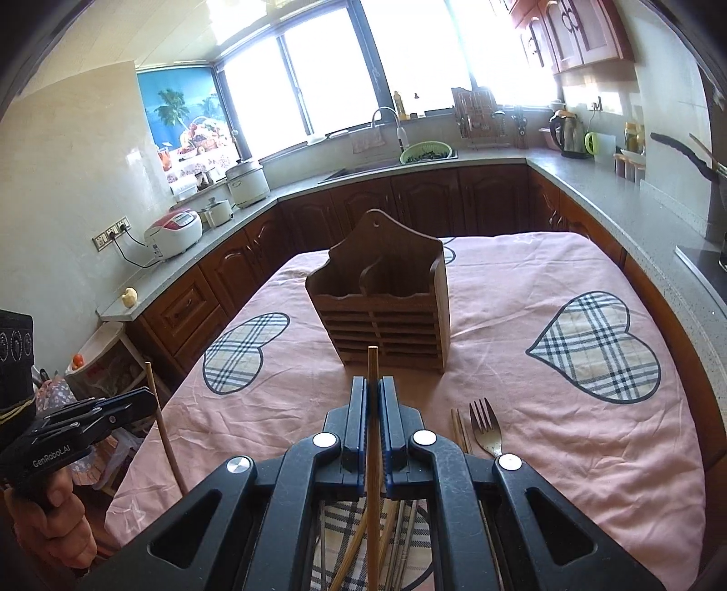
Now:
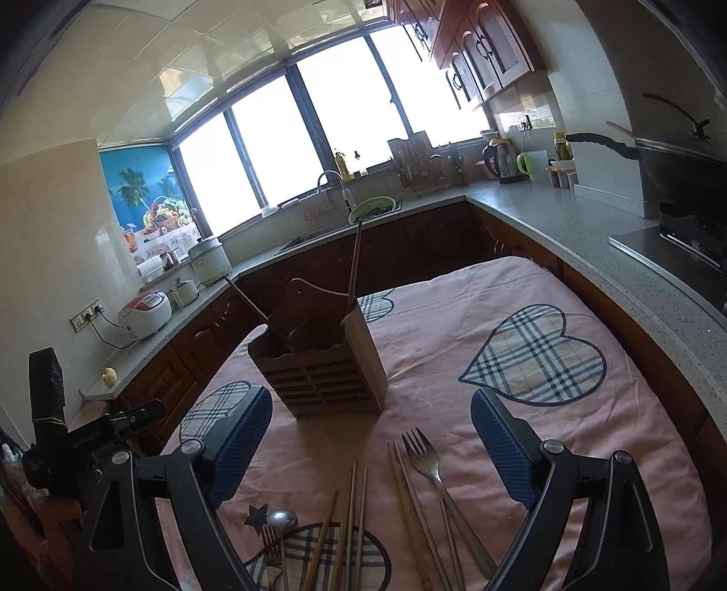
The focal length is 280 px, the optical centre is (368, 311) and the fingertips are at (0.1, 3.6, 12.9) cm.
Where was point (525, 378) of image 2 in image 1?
[590, 367]
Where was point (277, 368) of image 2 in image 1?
[339, 308]
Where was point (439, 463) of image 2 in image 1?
[502, 440]
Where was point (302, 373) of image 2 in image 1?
[367, 319]
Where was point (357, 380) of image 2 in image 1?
[430, 336]
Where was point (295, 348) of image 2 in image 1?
[366, 290]
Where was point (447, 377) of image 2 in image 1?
[515, 347]
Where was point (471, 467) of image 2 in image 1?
[534, 451]
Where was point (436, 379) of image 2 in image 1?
[503, 347]
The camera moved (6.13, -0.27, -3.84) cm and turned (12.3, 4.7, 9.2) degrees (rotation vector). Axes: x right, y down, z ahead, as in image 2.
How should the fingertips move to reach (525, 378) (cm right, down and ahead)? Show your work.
Match in image 1: (590, 367)
Lens distortion: too large to triangulate
Depth by eye ≈ 28.4 cm
Right of the camera ≈ 18.3 cm
Down from the camera ≈ 7.9 cm
Offset = (right, down, depth) - fingertips = (18.3, 7.9, 28.4) - (0.1, 3.6, 12.9) = (18.2, 4.3, 15.5) cm
Between the fingers? no
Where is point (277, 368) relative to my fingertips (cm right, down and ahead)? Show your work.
Match in image 1: (339, 308)
Lens distortion: too large to triangulate
Depth by eye ≈ 32.8 cm
Right of the camera ≈ -11.2 cm
Down from the camera ≈ 7.0 cm
Offset = (right, down, depth) - fingertips = (-11.2, 7.0, 32.8) - (0.1, 3.6, 12.9) = (-11.3, 3.4, 19.9) cm
Between the fingers? no
